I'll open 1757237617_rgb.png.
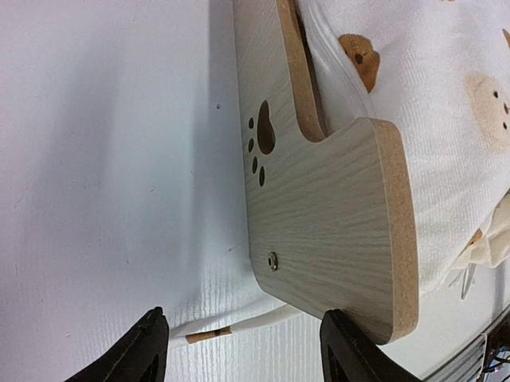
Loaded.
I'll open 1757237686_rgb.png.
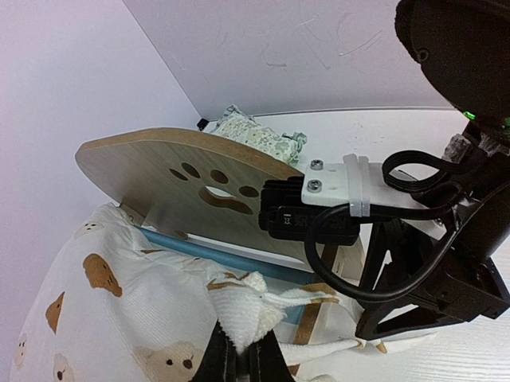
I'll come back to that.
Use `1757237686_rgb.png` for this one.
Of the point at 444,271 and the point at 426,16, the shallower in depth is the point at 426,16.
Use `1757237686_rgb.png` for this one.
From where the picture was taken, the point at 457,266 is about 9.2 cm away.
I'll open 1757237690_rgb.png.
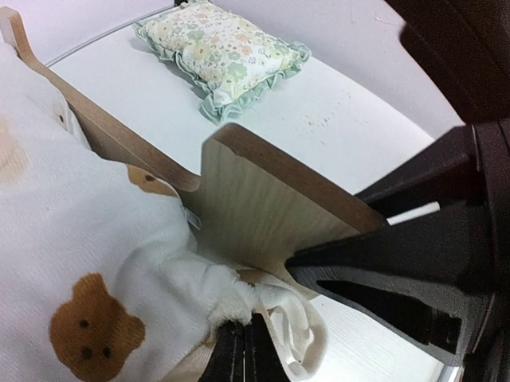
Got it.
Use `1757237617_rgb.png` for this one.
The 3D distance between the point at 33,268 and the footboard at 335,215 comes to 20.0 cm.
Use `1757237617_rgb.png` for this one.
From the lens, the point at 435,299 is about 28.7 cm away.
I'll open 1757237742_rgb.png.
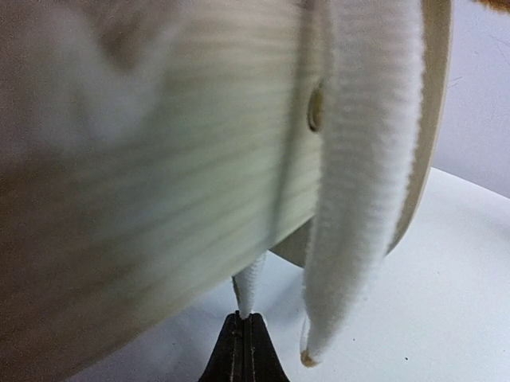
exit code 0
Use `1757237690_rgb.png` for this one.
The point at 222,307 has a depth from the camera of 8.6 cm.
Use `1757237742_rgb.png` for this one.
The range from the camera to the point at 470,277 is 14.6 cm.
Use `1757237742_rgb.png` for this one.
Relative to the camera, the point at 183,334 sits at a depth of 12.0 cm.
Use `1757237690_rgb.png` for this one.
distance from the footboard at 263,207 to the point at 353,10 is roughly 42.4 cm
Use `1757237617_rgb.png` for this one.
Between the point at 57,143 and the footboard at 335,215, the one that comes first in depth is the footboard at 335,215.
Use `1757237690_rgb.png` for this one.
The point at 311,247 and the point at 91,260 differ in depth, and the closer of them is the point at 91,260.
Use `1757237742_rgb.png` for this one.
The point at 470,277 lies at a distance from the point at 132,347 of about 22.5 cm.
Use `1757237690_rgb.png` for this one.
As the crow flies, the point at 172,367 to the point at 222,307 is 2.8 cm.
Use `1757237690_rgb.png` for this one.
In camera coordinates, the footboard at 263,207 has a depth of 10.0 cm.
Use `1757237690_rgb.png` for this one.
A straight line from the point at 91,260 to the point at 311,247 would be 7.8 cm long.
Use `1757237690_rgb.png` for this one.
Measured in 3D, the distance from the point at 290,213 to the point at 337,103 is 33.2 cm.
